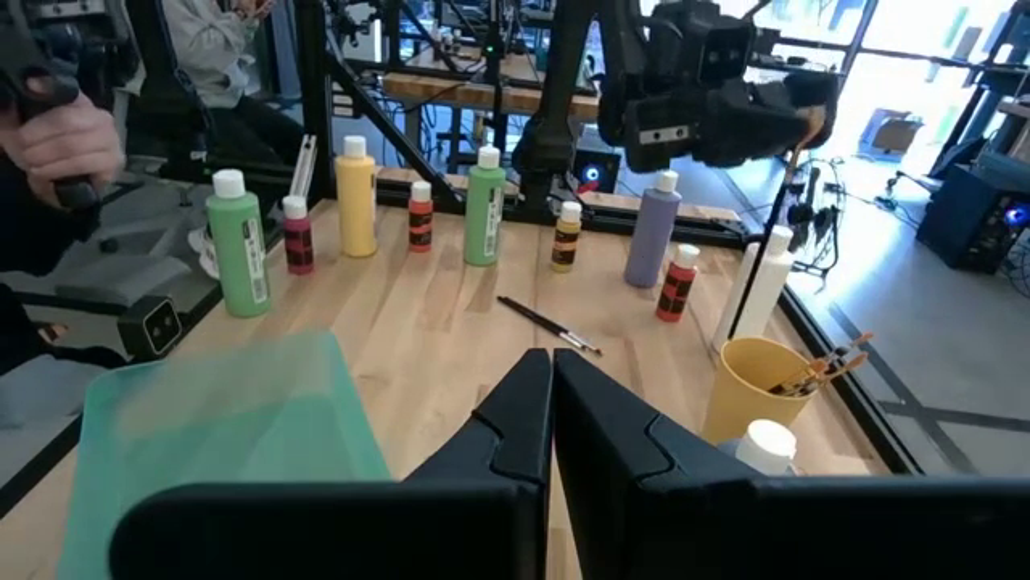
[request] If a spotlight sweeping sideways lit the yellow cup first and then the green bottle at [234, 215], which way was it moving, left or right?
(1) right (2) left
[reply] 2
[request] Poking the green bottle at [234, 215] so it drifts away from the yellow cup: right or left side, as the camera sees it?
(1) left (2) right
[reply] 2
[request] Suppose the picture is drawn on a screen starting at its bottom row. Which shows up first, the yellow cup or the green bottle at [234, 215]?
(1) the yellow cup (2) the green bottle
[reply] 1
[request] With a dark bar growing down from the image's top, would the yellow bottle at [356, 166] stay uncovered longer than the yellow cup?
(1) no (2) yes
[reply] 1
